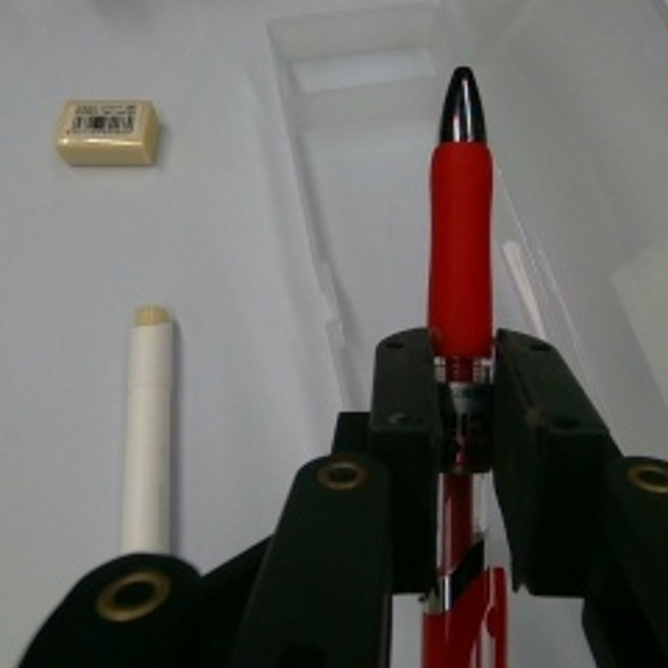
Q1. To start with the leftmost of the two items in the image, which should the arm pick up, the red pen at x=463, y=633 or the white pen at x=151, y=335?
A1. the white pen

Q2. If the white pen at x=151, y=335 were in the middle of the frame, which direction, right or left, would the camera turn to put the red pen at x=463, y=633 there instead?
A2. right

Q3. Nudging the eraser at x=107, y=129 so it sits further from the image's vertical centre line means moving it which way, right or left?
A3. left

